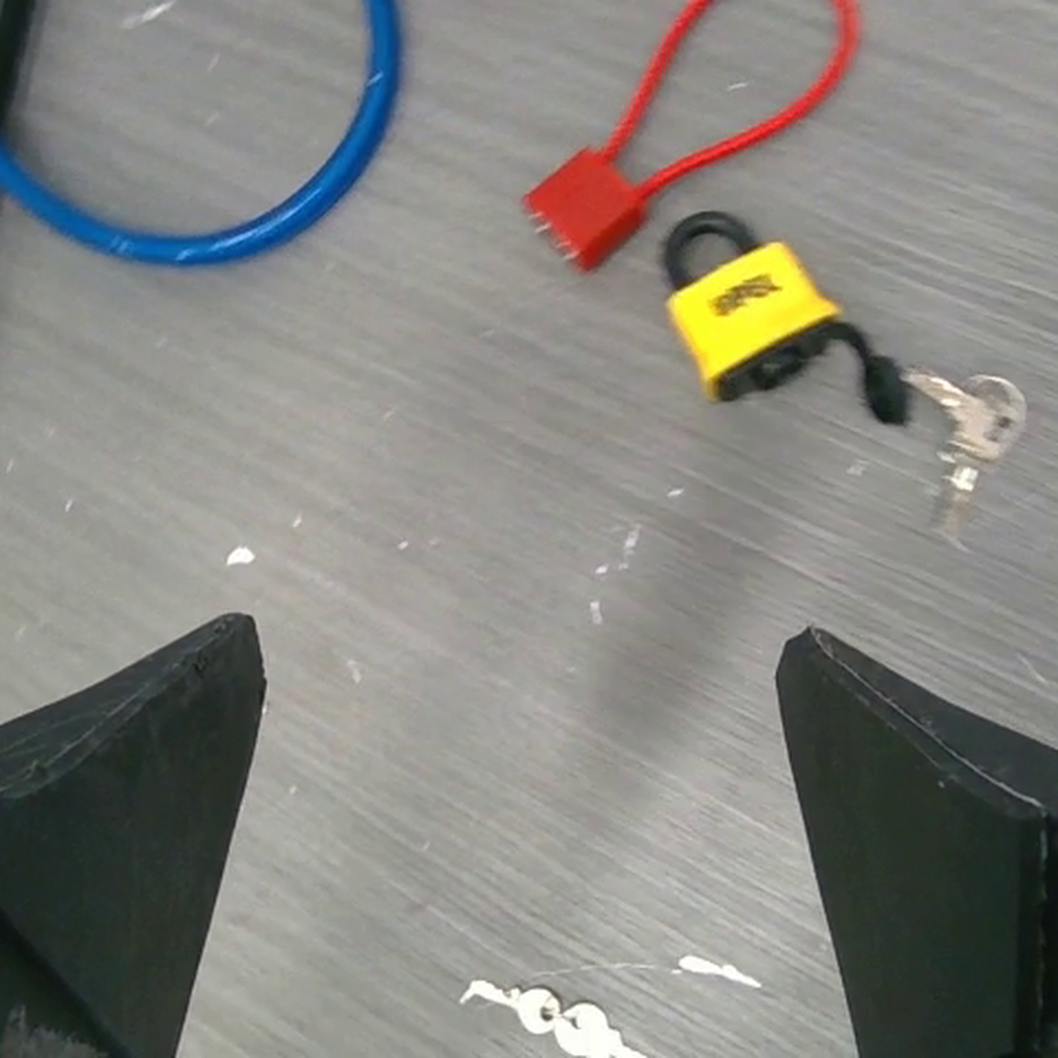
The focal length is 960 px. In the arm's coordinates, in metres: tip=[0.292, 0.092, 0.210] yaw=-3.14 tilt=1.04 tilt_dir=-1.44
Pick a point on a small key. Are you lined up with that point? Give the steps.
Small key: at (984, 406)
Spot straight below the gripper: (648, 657)
Offset right in the image ≈ 0.115 m
Offset up in the image ≈ 0.084 m
Image right, in the arm's axes = (cos(yaw), sin(yaw)) = (cos(-3.14), sin(-3.14)) = (-1.000, -0.002)
Image up, in the arm's axes = (-sin(yaw), cos(yaw)) = (0.002, -1.000)
Move = offset right * image right + offset up * image up = 0.115 * (-1.000, -0.002) + 0.084 * (0.002, -1.000) = (-0.115, -0.084) m
Goal = tip + move = (0.292, 0.092) + (-0.115, -0.084) = (0.177, 0.008) m
Length of the move = sqrt((-0.115)^2 + (-0.084)^2) = 0.142 m
Lined up (within 0.02 m)? 0.142 >= 0.02, so no
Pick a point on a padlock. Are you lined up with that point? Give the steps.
Padlock: at (757, 320)
Spot straight below the gripper: (648, 657)
Offset right in the image ≈ 0.040 m
Offset up in the image ≈ 0.110 m
Image right, in the arm's axes = (cos(yaw), sin(yaw)) = (cos(-3.14), sin(-3.14)) = (-1.000, -0.002)
Image up, in the arm's axes = (-sin(yaw), cos(yaw)) = (0.002, -1.000)
Move = offset right * image right + offset up * image up = 0.040 * (-1.000, -0.002) + 0.110 * (0.002, -1.000) = (-0.040, -0.110) m
Goal = tip + move = (0.292, 0.092) + (-0.040, -0.110) = (0.252, -0.018) m
Length of the move = sqrt((-0.040)^2 + (-0.110)^2) = 0.117 m
Lined up (within 0.02 m)? 0.117 >= 0.02, so no
